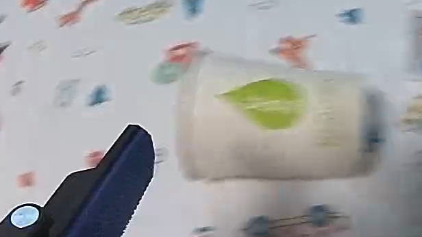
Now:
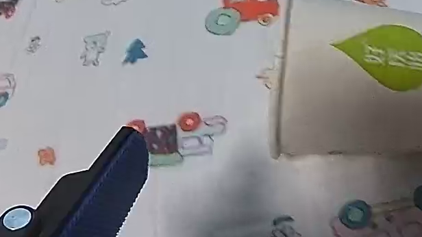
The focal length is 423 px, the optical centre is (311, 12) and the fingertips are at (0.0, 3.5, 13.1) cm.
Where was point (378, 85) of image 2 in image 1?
[256, 128]
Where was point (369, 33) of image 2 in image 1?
[250, 86]
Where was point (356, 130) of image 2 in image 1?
[246, 162]
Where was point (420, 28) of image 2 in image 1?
[296, 81]
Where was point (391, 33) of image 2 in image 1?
[269, 86]
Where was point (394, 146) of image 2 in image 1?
[281, 173]
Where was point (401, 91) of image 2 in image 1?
[276, 132]
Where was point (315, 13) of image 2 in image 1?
[212, 69]
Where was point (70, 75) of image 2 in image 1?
[47, 115]
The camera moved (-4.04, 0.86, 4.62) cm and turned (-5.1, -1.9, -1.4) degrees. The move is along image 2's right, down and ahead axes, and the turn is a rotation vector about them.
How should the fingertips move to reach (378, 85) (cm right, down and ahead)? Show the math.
Match in image 1: (256, 128)
Lens distortion: small
With the camera's turn undone = (256, 128) rotated by (5.1, 1.9, 1.4) degrees = (269, 87)
Shift in x = 269 − 378 = -109 px
Pixels from centre = 269 − 311 = -42 px
Depth = (focal length × move right − pixels from centre × move ahead) / shift = (423 × (-4.04) − (-42) × 4.62) / (-109) = (-1708.92 − (-194.04)) / (-109) = -1514.88 / (-109) = 13.9 cm
Right of the camera = (x − centre x) × depth / focal length = (378 − 311) × 13.9 / 423 = 2.2 cm
Down from the camera = (y − centre y) × depth / focal length = (85 − 12) × 13.9 / 423 = 2.4 cm
From the fingertips = (right, down, depth) − fingertips = (2.2, 2.4, 13.9) − (0.0, 3.5, 13.1) = (2.2, -1.1, 0.8) cm
Would the fingertips close on that exact spot? maybe
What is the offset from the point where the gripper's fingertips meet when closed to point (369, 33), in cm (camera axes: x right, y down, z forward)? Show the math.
Match in image 1: (250, 86)
Lens distortion: small
With the camera's turn undone = (250, 86) rotated by (5.1, 1.9, 1.4) degrees = (264, 46)
Shift in x = 264 − 369 = -105 px
Pixels from centre = 264 − 311 = -47 px
Depth = (focal length × move right − pixels from centre × move ahead) / shift = (423 × (-4.04) − (-47) × 4.62) / (-105) = (-1708.92 − (-217.14)) / (-105) = -1491.78 / (-105) = 14.2 cm
Right of the camera = (x − centre x) × depth / focal length = (369 − 311) × 14.2 / 423 = 1.9 cm
Down from the camera = (y − centre y) × depth / focal length = (33 − 12) × 14.2 / 423 = 0.7 cm
From the fingertips = (right, down, depth) − fingertips = (1.9, 0.7, 14.2) − (0.0, 3.5, 13.1) = (1.9, -2.8, 1.1) cm
Would the fingertips close on that exact spot? no
